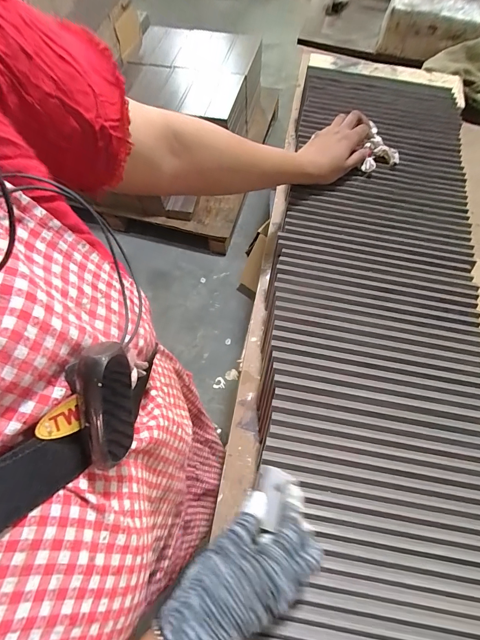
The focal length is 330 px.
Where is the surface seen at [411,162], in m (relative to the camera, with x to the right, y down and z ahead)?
(0.309, -0.282, 0.584)

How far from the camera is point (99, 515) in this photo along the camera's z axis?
0.173 metres

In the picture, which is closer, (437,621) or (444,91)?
(437,621)

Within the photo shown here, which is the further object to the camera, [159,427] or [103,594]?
[159,427]

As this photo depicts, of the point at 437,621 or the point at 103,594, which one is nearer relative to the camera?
the point at 103,594

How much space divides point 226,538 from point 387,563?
7.81 inches

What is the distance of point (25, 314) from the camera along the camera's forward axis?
0.145 meters

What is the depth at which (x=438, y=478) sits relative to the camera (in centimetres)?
37.8

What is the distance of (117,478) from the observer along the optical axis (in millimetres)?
193

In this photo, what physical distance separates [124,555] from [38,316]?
0.135 meters

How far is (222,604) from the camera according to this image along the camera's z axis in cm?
24.4

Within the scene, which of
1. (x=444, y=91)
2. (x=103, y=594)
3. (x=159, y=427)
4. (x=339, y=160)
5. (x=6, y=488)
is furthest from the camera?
(x=444, y=91)

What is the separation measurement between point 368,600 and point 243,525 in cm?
17.5

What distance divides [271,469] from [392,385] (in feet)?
0.644

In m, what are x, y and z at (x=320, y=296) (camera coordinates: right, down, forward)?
(0.119, -0.034, 0.475)

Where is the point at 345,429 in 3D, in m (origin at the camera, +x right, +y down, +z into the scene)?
(0.131, 0.137, 0.399)

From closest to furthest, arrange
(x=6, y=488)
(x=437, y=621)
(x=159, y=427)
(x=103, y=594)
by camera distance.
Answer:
(x=6, y=488)
(x=103, y=594)
(x=159, y=427)
(x=437, y=621)

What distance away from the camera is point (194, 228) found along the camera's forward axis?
165.3 cm

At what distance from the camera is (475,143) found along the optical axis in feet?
2.379

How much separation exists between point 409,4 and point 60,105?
2.944 ft

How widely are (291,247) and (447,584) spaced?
0.452 m

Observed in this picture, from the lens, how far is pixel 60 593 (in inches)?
5.91

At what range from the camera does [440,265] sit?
19.46 inches
